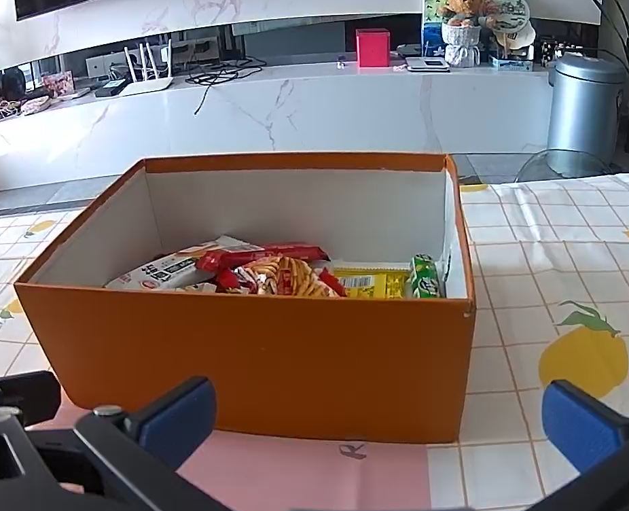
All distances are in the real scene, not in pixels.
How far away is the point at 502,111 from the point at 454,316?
165.6 cm

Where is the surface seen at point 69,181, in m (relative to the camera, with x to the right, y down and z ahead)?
(-1.016, -0.302, 1.912)

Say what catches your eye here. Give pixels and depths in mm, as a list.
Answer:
- counter (627, 280): 427 mm
- green packet (424, 276): 424 mm
- red packets (280, 273): 371 mm
- yellow packet (372, 283): 439 mm

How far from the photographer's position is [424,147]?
178.3cm

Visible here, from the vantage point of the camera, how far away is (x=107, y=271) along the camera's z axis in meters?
0.42

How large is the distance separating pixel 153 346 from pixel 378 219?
0.24m

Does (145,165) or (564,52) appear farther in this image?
(564,52)

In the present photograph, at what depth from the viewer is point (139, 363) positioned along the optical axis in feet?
1.02

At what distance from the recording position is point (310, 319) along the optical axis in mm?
267

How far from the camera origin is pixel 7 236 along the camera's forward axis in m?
0.63

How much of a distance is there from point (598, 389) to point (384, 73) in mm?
1540

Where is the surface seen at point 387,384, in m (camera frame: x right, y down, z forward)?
(0.041, 0.074, 0.284)

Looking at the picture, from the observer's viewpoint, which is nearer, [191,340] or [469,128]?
[191,340]

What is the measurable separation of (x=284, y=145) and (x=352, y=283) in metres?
1.44

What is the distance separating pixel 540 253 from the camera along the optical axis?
479 millimetres

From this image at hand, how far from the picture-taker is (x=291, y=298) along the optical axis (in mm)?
262

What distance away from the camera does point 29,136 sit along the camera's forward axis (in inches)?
71.35
